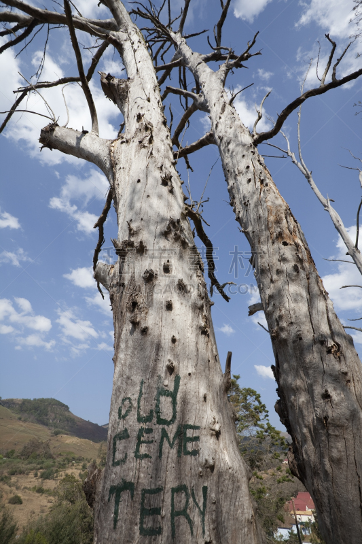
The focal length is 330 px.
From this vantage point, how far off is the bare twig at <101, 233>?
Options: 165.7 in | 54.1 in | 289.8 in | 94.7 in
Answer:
94.7 in
